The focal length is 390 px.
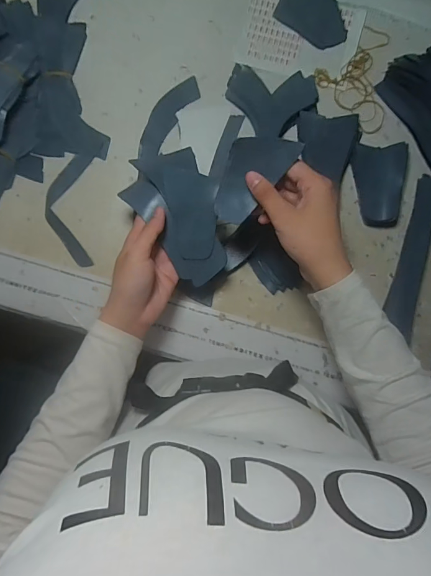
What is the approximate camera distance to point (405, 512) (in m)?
0.171

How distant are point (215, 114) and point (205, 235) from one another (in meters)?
0.184

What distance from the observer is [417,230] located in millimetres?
463

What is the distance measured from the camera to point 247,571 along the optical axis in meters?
0.146

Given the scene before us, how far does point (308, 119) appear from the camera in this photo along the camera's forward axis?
0.469m

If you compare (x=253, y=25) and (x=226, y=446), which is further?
(x=253, y=25)

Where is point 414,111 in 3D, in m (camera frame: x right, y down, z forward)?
(0.240, -0.213, 0.470)

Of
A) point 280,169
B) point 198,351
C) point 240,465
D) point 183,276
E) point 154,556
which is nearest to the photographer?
point 154,556

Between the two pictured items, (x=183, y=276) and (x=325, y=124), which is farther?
(x=325, y=124)

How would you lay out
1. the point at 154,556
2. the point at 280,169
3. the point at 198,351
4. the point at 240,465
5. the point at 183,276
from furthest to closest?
the point at 198,351 > the point at 183,276 > the point at 280,169 > the point at 240,465 > the point at 154,556

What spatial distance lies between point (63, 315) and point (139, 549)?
1.134 feet

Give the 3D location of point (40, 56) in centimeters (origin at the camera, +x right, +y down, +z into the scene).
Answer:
(-20.9, -27.6, 46.6)

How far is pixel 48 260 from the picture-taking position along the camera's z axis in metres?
0.466

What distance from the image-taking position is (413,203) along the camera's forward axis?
0.470m

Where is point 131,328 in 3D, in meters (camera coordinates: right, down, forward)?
(-0.078, 0.038, 0.365)

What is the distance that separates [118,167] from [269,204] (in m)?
0.232

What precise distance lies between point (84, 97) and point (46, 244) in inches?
7.32

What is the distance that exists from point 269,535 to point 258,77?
0.482 meters

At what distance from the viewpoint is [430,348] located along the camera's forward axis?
1.537 ft

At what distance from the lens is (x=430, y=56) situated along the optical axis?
17.64 inches

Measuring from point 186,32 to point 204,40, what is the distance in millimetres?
26

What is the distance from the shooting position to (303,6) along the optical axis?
0.485 meters
